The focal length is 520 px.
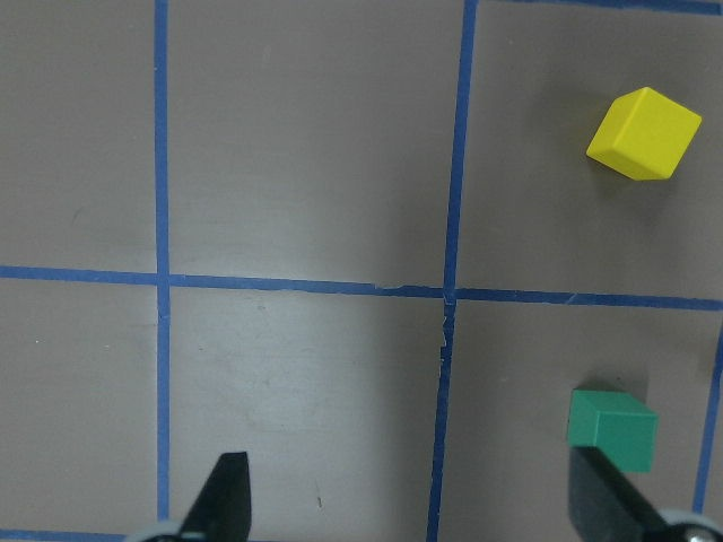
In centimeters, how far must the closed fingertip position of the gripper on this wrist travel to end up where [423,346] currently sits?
29.4

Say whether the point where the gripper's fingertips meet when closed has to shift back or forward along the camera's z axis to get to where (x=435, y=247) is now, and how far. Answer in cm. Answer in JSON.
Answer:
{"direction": "forward", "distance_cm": 28.0}

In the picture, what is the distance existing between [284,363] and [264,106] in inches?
8.43

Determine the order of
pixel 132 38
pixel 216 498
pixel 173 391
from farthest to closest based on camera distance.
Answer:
1. pixel 173 391
2. pixel 132 38
3. pixel 216 498

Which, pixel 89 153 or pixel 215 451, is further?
pixel 215 451

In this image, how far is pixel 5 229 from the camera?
431mm

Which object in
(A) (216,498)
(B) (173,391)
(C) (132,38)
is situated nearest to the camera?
(A) (216,498)

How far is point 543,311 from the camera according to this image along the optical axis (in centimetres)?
44.9

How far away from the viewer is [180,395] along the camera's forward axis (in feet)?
1.49

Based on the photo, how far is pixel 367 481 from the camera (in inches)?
18.46

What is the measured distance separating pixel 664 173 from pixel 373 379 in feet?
0.92

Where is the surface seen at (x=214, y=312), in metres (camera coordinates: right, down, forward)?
(-0.128, 0.033, 0.445)

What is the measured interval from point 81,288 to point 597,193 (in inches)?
17.24

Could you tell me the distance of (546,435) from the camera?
46.5 centimetres

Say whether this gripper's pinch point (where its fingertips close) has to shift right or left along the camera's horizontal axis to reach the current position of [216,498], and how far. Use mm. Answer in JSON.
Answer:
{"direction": "left", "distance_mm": 46}

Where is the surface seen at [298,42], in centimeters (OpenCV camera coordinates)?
(-5.2, -18.3, 41.5)

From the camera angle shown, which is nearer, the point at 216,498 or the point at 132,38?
the point at 216,498

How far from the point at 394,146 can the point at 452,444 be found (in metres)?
0.26

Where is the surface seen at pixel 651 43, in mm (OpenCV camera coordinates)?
(230, -185, 419)

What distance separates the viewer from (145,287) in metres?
0.44

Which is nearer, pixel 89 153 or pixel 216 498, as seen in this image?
pixel 216 498

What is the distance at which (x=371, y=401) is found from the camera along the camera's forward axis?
1.503ft

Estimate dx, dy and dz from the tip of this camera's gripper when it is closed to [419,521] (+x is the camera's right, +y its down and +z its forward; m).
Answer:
(0.038, 0.168, 0.315)

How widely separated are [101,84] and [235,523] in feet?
1.31

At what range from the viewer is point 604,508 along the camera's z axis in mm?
123

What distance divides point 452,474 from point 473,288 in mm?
170

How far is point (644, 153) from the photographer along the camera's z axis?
382 mm
